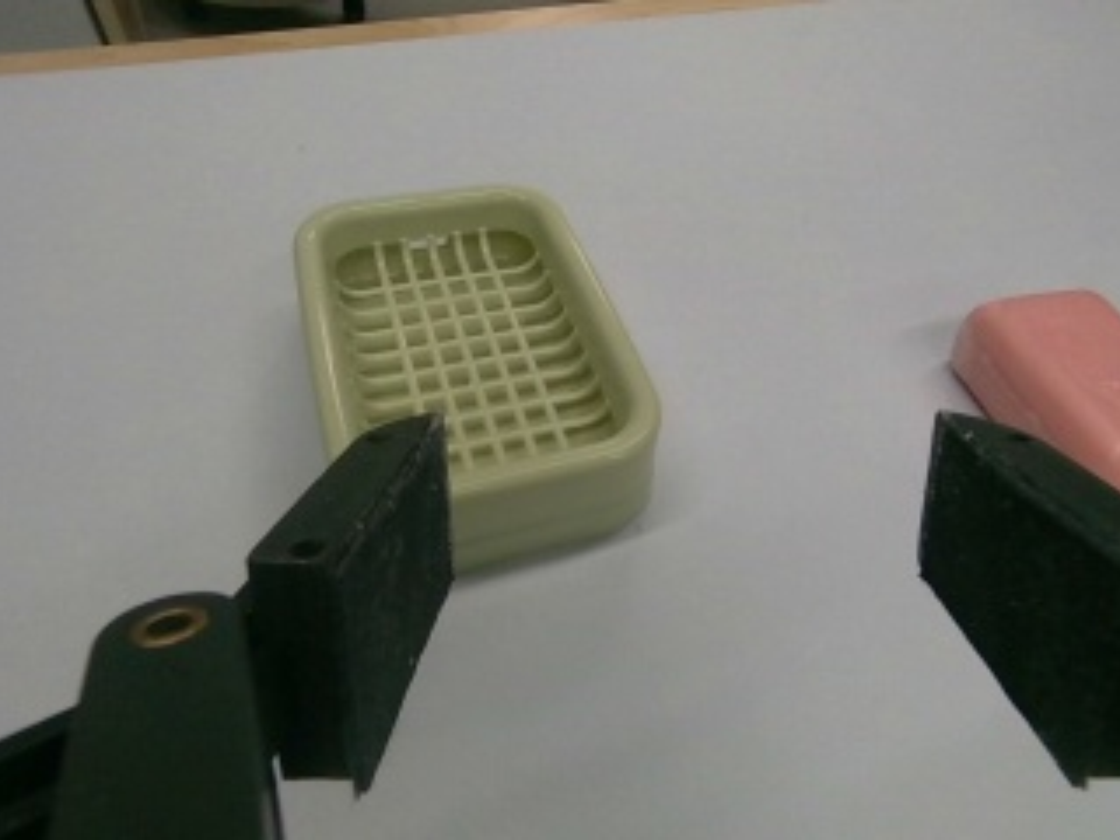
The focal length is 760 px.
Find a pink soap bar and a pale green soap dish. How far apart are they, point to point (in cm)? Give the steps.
Pink soap bar: pixel (1065, 376), depth ≈ 22.8 cm
Pale green soap dish: pixel (463, 323), depth ≈ 23.4 cm
Difference across the image ≈ 18.3 cm
Depth difference = 23.4 - 22.8 = 0.6 cm
Distance = sqrt(difference across the image^2 + depth difference^2) = sqrt(18.3^2 + 0.6^2) = 18.3 cm
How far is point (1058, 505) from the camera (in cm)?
7.7
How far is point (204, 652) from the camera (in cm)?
6.2
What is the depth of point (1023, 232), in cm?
32.9
